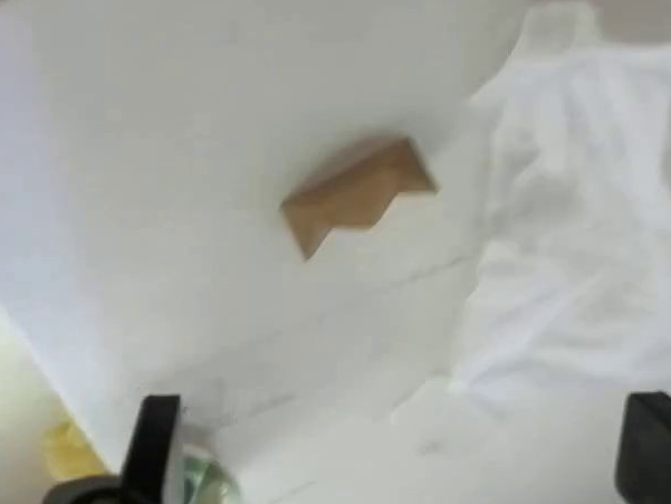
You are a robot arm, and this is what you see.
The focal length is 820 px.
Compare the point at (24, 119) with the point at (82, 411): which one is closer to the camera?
The point at (24, 119)
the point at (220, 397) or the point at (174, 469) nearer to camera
The point at (174, 469)
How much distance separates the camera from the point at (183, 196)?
35.1 cm
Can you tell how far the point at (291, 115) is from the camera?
34.4 cm
